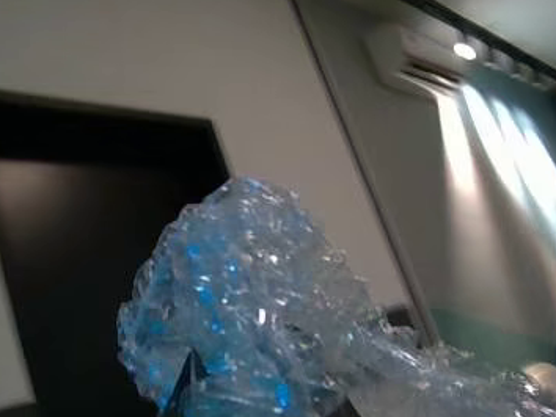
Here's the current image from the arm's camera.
[request] Point (219, 408) or point (167, 293), which one's closer? Reply in plain English.
[reply] It looks like point (219, 408) is nearer.
[request] Measure point (236, 229) to point (259, 309), straight line. Reply in plain English.
[reply] That's roughly 0.020 metres.
[request] Can you measure point (219, 408) to point (167, 293)? Reply in plain English.
[reply] 0.030 metres
[request] Measure how far point (236, 273) and point (237, 262) are from each other. Reply in plain English.
[reply] I get 0.003 metres.
[request] From the camera, how far is point (236, 273)? Reply in plain English.
[reply] 0.106 metres from the camera.
